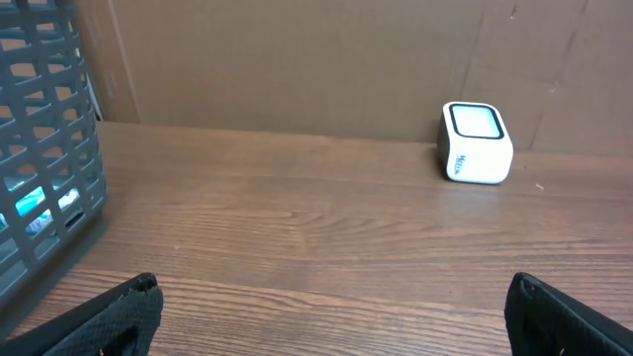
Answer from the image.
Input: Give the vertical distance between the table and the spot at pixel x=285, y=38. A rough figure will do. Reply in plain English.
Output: The spot at pixel x=285, y=38 is 172mm above the table.
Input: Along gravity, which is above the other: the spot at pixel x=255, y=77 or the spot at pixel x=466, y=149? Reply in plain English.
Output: Of the spot at pixel x=255, y=77 and the spot at pixel x=466, y=149, the spot at pixel x=255, y=77 is higher.
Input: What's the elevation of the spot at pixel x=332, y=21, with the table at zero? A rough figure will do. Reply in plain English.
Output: The spot at pixel x=332, y=21 is 203mm above the table.
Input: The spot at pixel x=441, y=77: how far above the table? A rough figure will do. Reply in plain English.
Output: Relative to the table, the height of the spot at pixel x=441, y=77 is 121mm.
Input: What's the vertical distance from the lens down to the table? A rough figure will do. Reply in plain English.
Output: The lens's height over the table is 246mm.
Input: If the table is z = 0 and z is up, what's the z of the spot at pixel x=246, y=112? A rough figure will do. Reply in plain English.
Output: Measured up from the table, the spot at pixel x=246, y=112 is at 30mm.
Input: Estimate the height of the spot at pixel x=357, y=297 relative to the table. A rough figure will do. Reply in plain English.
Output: The spot at pixel x=357, y=297 is 0mm above the table.
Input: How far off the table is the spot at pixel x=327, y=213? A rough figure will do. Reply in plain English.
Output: The spot at pixel x=327, y=213 is 0mm above the table.
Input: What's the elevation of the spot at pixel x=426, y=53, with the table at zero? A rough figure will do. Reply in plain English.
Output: The spot at pixel x=426, y=53 is 160mm above the table.
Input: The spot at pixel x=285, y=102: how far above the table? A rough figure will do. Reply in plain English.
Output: Relative to the table, the height of the spot at pixel x=285, y=102 is 56mm.
